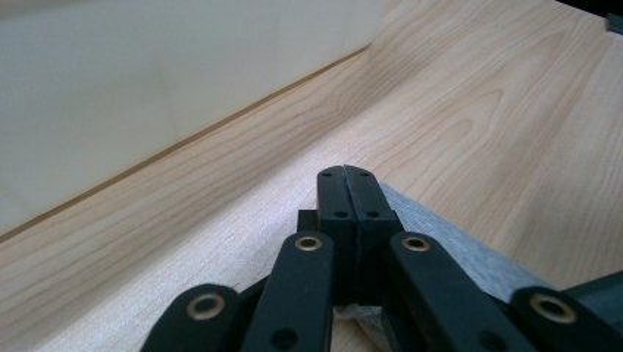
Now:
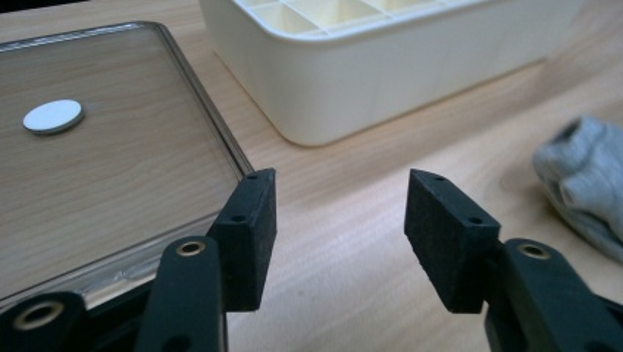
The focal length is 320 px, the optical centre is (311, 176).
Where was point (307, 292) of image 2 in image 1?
out of view
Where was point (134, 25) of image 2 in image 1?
out of view
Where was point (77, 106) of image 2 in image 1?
out of view
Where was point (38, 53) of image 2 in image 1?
out of view
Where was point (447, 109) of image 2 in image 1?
[213, 145]
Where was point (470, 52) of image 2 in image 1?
[216, 54]
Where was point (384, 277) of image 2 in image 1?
out of view
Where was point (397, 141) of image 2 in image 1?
[98, 233]
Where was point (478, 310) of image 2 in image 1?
on the gripper
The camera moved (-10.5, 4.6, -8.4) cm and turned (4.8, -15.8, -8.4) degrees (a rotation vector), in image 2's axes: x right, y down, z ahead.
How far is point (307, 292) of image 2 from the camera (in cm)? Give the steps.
Same point in image 1: out of view, so can't triangulate
Depth by eye: about 14.5 cm
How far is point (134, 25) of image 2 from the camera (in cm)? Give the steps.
Same point in image 1: out of view, so can't triangulate
Depth by eye: about 33.6 cm
